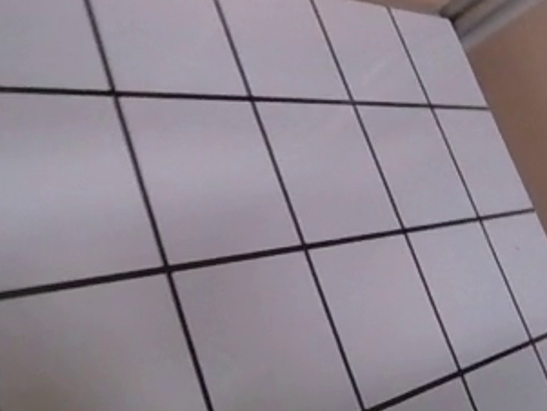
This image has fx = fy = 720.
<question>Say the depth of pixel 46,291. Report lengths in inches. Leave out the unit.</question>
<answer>12.3</answer>
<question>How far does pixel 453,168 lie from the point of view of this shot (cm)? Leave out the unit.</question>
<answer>57.4</answer>
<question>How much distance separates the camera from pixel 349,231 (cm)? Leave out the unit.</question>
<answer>46.1</answer>
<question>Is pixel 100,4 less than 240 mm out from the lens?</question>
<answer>no</answer>
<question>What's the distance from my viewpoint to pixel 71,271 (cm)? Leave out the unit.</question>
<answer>32.4</answer>
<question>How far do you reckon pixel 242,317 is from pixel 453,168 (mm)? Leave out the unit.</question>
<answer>268</answer>
